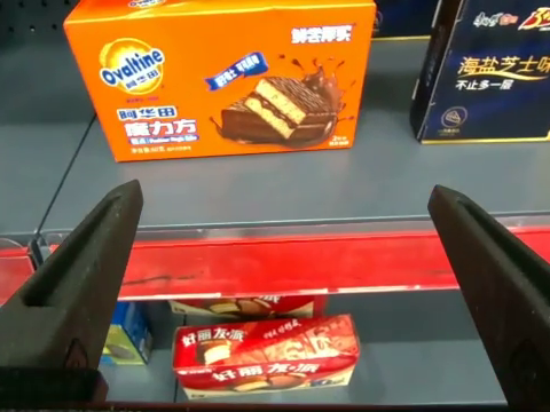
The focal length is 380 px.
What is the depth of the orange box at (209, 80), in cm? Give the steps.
Physical size ≈ 17.0 cm
Opposite edges: (85, 80), (362, 80)
Apparent size = 362 - 85 = 277 px
Distance = focal length · physical size / apparent size = 380 · 17.0 / 277 = 23.3 cm
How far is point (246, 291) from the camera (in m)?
0.238
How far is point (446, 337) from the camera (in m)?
0.580
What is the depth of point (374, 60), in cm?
36.8
